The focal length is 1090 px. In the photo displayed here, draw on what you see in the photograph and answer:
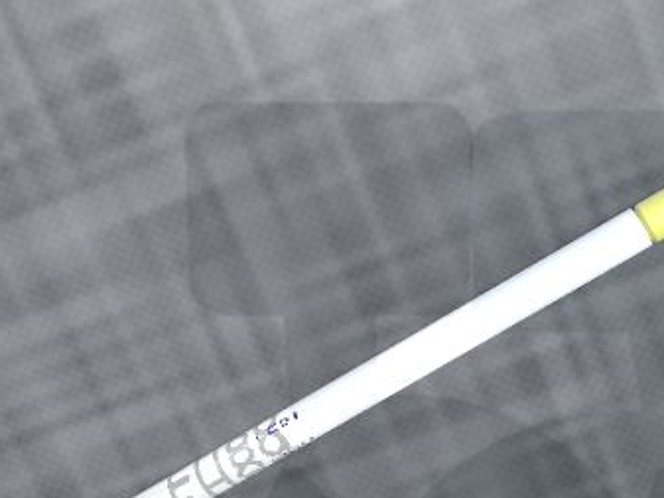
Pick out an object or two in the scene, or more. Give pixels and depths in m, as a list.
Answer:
- pen [387, 373]: 0.192 m

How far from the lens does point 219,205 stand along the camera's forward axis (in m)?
0.194

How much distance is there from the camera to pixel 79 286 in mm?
199

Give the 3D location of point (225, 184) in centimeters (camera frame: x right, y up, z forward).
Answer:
(-1.9, 1.1, 19.3)

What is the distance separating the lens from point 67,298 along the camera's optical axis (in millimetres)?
200

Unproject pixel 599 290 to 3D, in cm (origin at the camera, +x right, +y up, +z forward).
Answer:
(4.8, -0.7, 19.3)

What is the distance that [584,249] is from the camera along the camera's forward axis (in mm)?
185

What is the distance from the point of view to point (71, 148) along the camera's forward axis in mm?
193

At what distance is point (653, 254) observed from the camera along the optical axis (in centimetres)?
19.1

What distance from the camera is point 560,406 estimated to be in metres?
0.199

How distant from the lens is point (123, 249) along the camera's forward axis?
0.197 m
